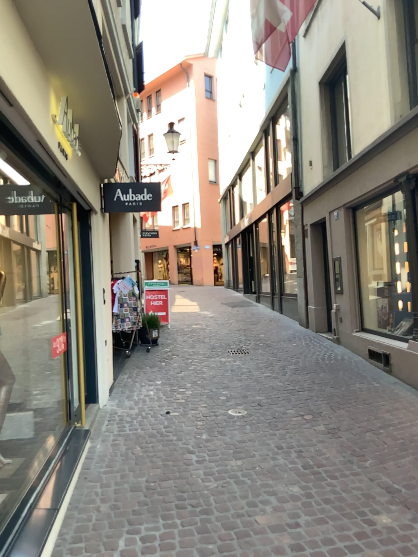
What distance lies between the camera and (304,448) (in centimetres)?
410

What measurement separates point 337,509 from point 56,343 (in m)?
2.44

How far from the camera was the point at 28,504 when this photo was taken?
2.74 meters

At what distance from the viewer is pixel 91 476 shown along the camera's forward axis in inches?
140

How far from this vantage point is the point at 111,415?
491cm

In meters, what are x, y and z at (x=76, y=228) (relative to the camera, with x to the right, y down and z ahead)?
(-1.34, -0.48, 4.63)

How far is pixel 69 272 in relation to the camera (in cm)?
447

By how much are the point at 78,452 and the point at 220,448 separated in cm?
122

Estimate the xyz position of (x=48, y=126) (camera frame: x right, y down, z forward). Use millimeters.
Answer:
(-1014, -944, 2900)

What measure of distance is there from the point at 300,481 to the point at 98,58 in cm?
329

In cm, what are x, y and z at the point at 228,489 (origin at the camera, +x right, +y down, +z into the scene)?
(14, 154, 336)

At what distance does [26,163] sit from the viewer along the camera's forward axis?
10.8ft

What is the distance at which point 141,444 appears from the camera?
4.18m

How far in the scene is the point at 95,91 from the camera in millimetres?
3311

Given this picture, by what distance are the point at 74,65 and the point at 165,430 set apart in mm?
3266

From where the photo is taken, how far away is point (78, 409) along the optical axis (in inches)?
173

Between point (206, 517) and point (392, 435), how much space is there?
7.15ft
